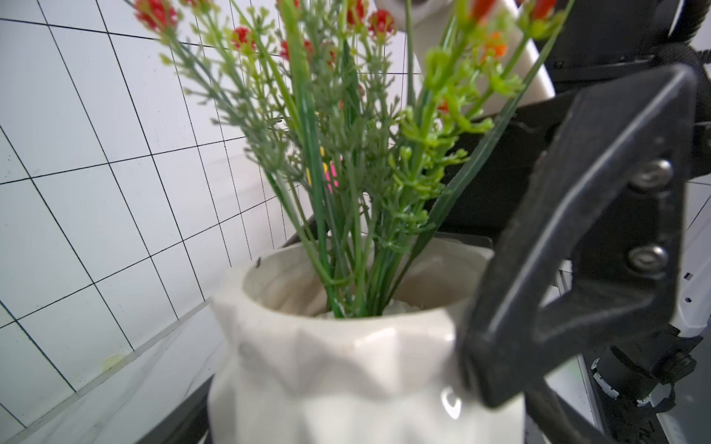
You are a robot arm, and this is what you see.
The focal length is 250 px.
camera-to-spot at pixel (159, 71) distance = 16.1 inches
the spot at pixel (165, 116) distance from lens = 16.9 inches
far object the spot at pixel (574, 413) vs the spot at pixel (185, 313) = The spot at pixel (185, 313)
